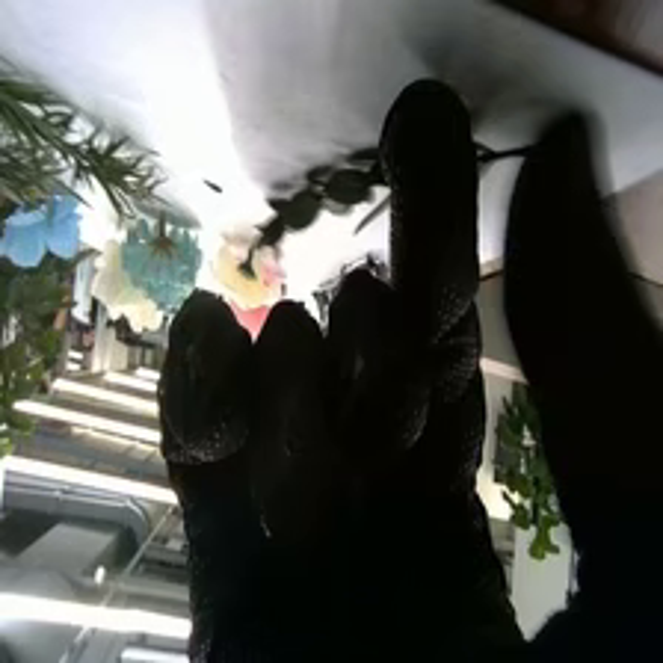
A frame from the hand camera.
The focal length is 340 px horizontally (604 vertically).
From the camera, how far is pixel (x=152, y=250)?
[1] 21.1 cm
[2] 12.2 cm
[3] 63.0 cm
[4] 36.5 cm
[1] 21.1 cm
Which has the lower depth value, pixel (x=75, y=119) or pixel (x=116, y=294)?
[1] pixel (x=75, y=119)
[2] pixel (x=116, y=294)
[1] pixel (x=75, y=119)
the depth at pixel (x=131, y=187)?
[1] 14.9 cm
[2] 7.5 cm
[3] 3.8 cm
[4] 29.4 cm
[1] 14.9 cm
